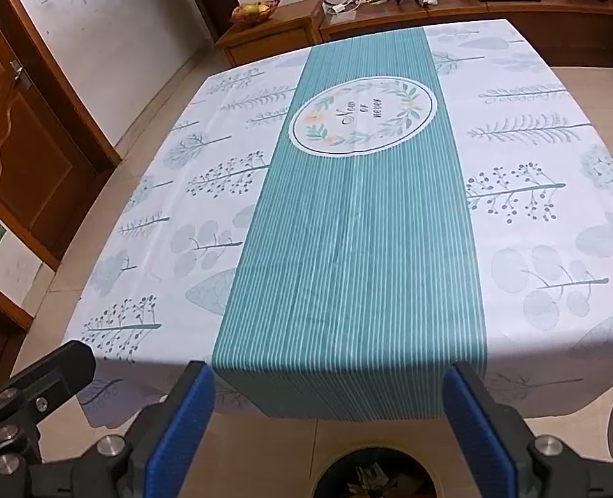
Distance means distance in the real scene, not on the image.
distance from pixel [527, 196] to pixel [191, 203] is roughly 38.6 centimetres
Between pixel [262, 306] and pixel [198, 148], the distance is 33.3 centimetres.
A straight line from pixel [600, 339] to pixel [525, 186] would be 16.7 centimetres long.
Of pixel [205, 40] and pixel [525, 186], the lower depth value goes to pixel [525, 186].
